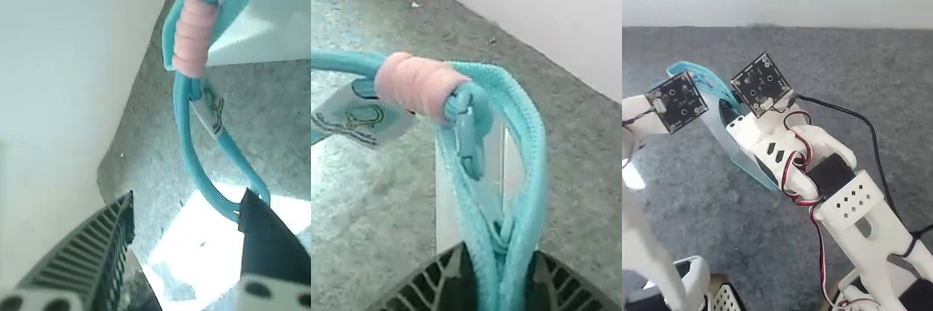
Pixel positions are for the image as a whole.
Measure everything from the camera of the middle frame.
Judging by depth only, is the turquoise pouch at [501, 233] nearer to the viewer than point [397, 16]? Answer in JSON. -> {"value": true}
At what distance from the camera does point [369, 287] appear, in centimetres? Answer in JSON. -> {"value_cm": 32.7}
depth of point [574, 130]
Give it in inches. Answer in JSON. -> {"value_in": 16.9}
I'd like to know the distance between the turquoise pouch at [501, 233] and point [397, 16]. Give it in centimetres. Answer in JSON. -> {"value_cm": 42.3}
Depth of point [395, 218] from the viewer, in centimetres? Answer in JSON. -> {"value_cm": 36.0}
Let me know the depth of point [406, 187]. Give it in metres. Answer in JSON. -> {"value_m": 0.378}
